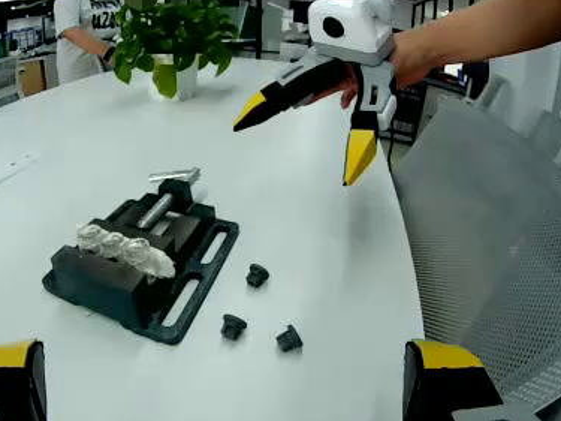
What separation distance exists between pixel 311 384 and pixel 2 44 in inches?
168.05

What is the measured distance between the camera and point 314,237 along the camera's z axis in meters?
0.34

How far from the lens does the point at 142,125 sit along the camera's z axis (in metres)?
0.60

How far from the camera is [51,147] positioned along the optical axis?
47.1 centimetres

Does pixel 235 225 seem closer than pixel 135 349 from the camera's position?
No

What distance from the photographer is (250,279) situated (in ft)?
0.86

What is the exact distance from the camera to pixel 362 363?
0.21 m

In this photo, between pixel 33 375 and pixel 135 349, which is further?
pixel 135 349

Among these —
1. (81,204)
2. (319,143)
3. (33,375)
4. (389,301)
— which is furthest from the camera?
(319,143)

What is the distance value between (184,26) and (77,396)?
2.579ft

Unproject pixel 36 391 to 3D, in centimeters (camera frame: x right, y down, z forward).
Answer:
(-7.1, 5.7, 6.3)

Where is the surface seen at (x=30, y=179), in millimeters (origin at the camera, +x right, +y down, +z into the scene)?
(-373, -49, 367)

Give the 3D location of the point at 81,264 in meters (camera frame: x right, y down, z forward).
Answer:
(-0.143, 0.040, 0.195)

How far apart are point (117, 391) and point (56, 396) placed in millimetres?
45

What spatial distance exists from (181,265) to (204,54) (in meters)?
0.70

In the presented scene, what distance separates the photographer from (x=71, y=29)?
43.94 inches

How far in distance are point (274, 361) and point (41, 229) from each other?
0.938ft

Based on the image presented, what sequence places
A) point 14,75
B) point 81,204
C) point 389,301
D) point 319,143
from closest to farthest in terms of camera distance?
1. point 389,301
2. point 81,204
3. point 319,143
4. point 14,75

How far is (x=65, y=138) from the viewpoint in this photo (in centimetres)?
51.3

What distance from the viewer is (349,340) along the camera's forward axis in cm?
22.8

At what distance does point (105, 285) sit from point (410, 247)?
0.33 meters

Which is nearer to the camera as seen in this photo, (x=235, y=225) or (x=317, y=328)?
(x=317, y=328)

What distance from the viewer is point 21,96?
2.16m
